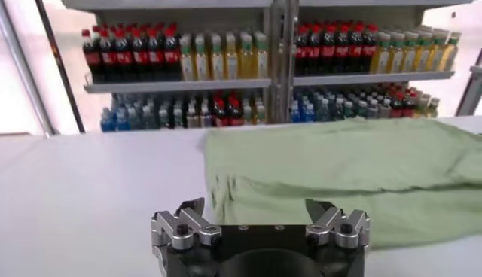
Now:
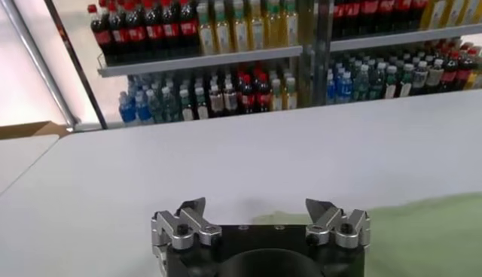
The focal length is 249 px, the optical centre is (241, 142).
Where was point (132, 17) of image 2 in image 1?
[121, 43]
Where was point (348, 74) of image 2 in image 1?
[311, 105]
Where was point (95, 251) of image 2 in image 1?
[68, 213]
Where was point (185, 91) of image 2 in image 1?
[164, 111]
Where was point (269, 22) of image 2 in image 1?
[243, 57]
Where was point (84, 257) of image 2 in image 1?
[59, 217]
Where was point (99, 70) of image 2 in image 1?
[85, 86]
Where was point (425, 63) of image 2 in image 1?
[376, 101]
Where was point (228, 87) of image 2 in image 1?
[204, 110]
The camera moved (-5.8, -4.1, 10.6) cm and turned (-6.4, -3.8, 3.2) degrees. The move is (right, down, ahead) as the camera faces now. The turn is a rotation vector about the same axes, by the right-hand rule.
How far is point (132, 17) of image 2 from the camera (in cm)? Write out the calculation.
Same point in image 1: (121, 43)
Lens distortion: small
Without the rotation = (121, 43) rotated by (6.4, 3.8, -3.2) degrees = (129, 20)
Shift in x = 129 - 132 = -3 px, too small to triangulate
Depth by eye ~ 96.8 cm
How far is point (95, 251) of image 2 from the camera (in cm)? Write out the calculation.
Same point in image 1: (68, 213)
Lens distortion: small
Without the rotation = (68, 213) rotated by (6.4, 3.8, -3.2) degrees = (99, 190)
Shift in y = 190 - 251 = -61 px
Pixels from centre = 190 - 142 = 48 px
Depth = (focal length * move down - pixels from centre * move ahead) / shift = (249 * (-4.1) - 48 * 10.6) / (-61) = (-1020.9 - 508.8) / (-61) = -1529.7 / (-61) = 25.1 cm
